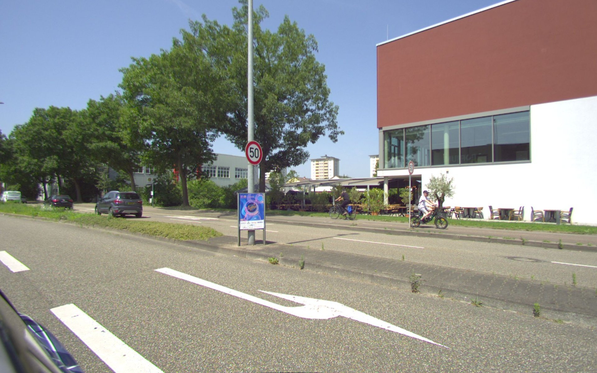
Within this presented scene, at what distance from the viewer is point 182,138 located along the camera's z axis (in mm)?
29909

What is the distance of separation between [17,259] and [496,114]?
82.6 feet

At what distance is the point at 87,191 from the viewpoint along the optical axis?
2303 inches

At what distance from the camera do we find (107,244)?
8.89 m

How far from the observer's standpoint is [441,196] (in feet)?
75.8

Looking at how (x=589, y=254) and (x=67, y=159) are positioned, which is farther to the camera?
(x=67, y=159)

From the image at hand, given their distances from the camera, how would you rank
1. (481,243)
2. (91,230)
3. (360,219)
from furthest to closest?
(360,219), (91,230), (481,243)

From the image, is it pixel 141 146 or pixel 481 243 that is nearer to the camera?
pixel 481 243

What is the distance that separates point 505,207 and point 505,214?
450 millimetres

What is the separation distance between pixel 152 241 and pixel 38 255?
270 centimetres

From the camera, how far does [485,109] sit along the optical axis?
2141 cm

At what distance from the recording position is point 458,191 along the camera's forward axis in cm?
2236

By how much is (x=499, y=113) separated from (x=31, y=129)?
6158 centimetres

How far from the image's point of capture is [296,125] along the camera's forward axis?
20627 millimetres

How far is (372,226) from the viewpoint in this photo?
1494 centimetres

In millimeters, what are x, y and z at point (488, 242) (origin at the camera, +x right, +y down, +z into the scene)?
(7041, 1999, 11217)

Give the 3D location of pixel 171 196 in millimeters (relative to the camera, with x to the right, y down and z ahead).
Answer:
(-17522, 1585, 44265)

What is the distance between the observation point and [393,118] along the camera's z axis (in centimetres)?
2571

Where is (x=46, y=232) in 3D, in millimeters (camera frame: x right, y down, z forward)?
(-9706, 1771, 12159)

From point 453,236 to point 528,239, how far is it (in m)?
2.34

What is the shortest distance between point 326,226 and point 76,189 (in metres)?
57.3

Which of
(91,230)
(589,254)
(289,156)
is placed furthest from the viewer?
(289,156)

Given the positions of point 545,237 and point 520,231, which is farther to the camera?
point 520,231
